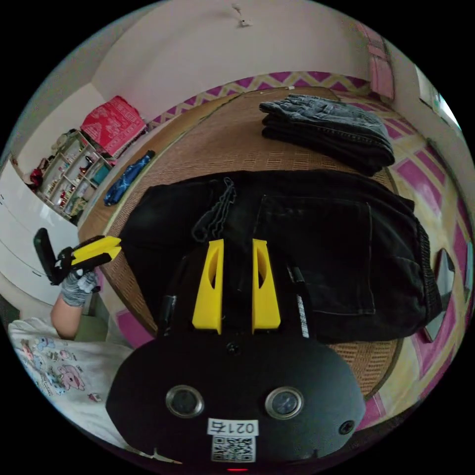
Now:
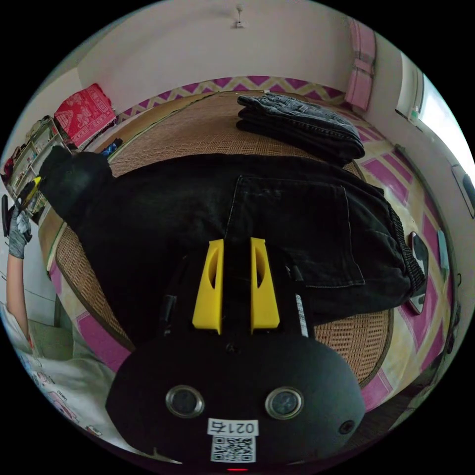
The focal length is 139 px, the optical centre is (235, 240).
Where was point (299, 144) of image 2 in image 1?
[326, 151]
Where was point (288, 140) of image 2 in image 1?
[315, 148]
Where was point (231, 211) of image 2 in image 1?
[255, 232]
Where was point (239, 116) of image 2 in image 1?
[263, 123]
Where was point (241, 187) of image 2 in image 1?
[264, 208]
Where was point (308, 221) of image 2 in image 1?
[329, 244]
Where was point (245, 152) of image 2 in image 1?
[271, 164]
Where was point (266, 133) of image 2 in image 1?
[292, 141]
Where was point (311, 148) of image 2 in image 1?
[338, 155]
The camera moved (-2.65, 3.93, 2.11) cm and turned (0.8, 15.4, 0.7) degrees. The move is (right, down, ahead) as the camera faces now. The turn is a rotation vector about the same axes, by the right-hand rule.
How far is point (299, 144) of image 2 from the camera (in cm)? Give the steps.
Same point in image 1: (326, 151)
Lens distortion: too large to triangulate
Depth by eye ≈ 32.5 cm
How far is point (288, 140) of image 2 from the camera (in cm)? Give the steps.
Same point in image 1: (315, 148)
Lens distortion: too large to triangulate
Depth by eye ≈ 34.0 cm
